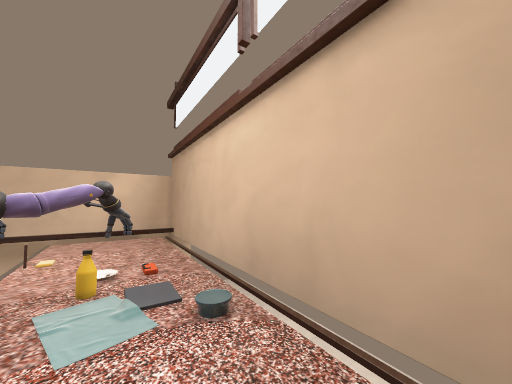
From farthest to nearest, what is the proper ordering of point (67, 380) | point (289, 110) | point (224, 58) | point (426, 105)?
point (224, 58)
point (289, 110)
point (426, 105)
point (67, 380)

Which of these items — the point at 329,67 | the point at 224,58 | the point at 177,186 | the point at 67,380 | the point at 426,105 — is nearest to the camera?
the point at 67,380

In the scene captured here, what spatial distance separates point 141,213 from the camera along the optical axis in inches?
105.76

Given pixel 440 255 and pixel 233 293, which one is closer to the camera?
pixel 440 255

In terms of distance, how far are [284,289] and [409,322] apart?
0.502 meters

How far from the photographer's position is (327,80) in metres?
0.823

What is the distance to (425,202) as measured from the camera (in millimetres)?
556

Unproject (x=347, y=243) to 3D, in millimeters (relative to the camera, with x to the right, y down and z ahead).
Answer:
(300, 169, 735)

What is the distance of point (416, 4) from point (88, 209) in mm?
2954

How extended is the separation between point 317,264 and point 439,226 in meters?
0.415

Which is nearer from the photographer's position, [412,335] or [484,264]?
[484,264]

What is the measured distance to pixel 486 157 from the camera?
46.7 cm

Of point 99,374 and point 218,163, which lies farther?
point 218,163

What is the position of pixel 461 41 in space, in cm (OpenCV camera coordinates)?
(46.4, -34.0, 50.6)

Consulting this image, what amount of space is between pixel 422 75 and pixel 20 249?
125.25 inches

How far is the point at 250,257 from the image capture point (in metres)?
1.236

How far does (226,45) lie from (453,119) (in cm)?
148.5

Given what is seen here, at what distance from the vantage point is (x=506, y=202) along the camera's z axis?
0.442 metres

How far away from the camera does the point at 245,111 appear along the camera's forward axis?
52.32 inches

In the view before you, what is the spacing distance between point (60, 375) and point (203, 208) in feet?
4.688

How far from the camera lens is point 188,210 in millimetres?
2245

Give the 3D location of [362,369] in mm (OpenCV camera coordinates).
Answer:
(807, 1344, 1698)

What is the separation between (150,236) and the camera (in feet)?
8.954
